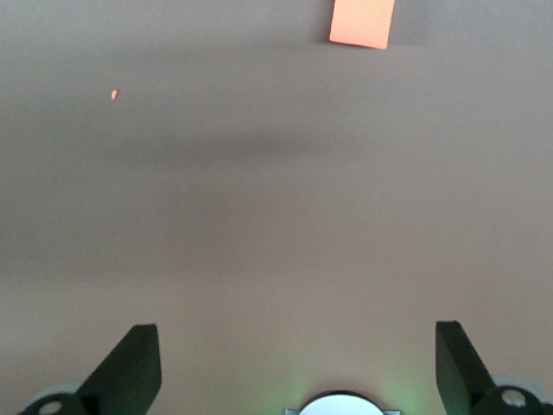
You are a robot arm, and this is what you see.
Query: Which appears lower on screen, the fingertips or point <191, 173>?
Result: The fingertips.
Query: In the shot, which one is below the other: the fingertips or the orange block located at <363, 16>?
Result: The fingertips.
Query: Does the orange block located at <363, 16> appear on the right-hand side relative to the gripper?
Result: Yes.
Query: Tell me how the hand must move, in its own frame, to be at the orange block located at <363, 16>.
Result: Right by 49 mm, up by 168 mm and forward by 341 mm.
